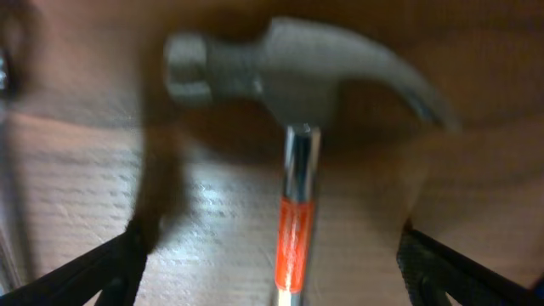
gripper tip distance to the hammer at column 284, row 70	6.0cm
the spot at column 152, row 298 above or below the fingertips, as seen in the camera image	below
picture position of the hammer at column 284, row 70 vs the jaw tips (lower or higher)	higher
